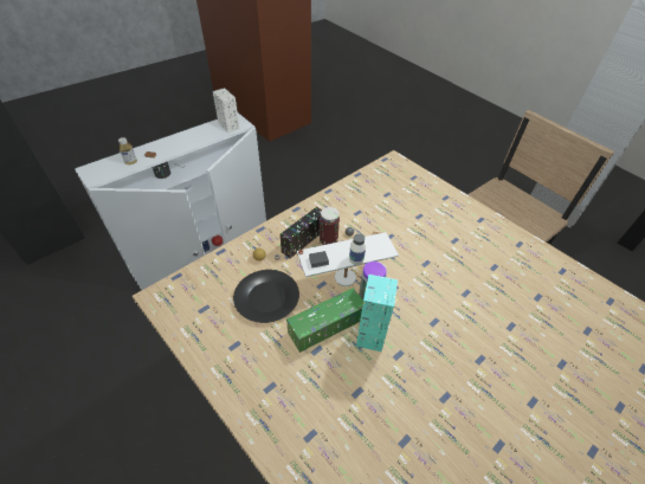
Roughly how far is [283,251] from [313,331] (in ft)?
1.094

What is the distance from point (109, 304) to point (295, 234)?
1426 mm

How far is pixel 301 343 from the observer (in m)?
1.007

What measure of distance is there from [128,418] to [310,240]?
1186 mm

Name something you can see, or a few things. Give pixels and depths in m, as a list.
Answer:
- plate [266, 296]: 1.151 m
- jar [329, 226]: 1.220 m
- box [376, 313]: 0.920 m

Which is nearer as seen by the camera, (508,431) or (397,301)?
(508,431)

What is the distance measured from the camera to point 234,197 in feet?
6.692

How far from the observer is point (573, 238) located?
2.538 meters

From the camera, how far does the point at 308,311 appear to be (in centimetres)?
104.3

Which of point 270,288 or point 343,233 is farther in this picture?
point 343,233

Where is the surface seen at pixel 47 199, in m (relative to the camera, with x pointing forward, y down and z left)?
(2.175, -0.222, 1.439)

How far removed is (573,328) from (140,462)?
165.4 centimetres

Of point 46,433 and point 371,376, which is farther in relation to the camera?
point 46,433

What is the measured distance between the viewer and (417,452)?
0.875 m

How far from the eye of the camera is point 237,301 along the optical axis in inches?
44.37

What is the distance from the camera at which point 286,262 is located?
1245mm

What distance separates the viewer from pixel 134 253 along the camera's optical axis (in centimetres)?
195.2

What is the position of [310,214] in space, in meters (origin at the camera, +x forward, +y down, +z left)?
(1.267, -0.084, 0.037)
